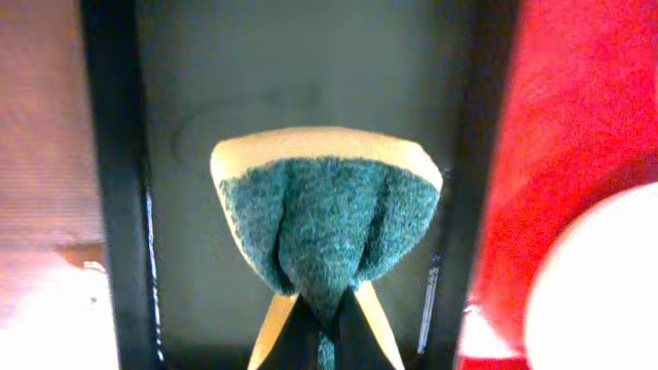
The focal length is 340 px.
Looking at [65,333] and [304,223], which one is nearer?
[304,223]

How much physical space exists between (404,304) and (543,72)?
0.545 feet

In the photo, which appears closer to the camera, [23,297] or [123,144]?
[123,144]

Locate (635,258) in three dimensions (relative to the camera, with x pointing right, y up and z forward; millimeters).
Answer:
(210, -50, 227)

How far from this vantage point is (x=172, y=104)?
177 millimetres

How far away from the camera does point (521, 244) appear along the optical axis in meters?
0.220

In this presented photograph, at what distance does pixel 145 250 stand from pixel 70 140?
0.073 m

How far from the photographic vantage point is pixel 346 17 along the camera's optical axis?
175 millimetres

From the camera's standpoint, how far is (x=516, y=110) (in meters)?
0.197

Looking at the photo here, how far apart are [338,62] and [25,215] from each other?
19.8 centimetres

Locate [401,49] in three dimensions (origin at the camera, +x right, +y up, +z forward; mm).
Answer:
(39, 74, 181)

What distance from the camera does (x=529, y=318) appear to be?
9.30 inches

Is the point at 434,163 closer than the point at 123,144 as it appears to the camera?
No

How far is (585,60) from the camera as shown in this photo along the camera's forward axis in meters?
0.195

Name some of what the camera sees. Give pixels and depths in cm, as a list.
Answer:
- red tray (586, 122): 20.4 cm

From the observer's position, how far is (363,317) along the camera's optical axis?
0.242ft

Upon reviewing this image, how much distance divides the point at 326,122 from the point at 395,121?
4.0cm

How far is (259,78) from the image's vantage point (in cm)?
17.9
